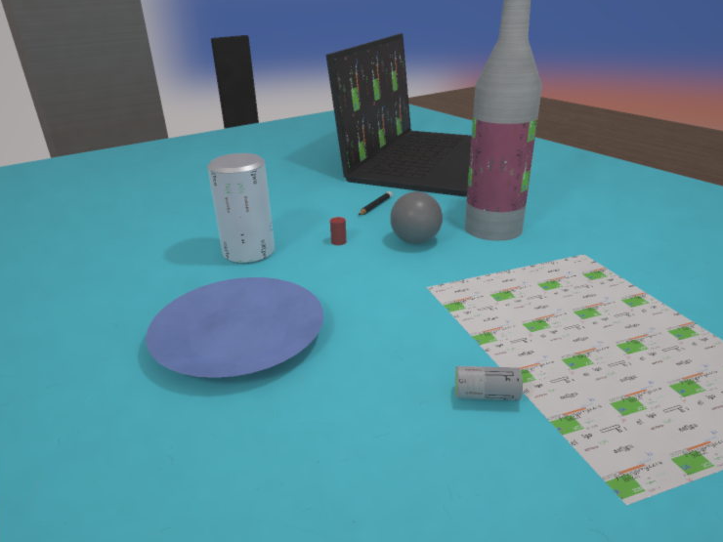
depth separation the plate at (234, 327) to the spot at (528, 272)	89 millimeters
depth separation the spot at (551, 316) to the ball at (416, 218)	110 millimeters
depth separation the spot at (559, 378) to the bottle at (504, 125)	165 millimeters
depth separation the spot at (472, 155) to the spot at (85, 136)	665 millimeters
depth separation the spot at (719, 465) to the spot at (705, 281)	216 millimeters
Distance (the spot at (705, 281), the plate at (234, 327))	508 millimeters
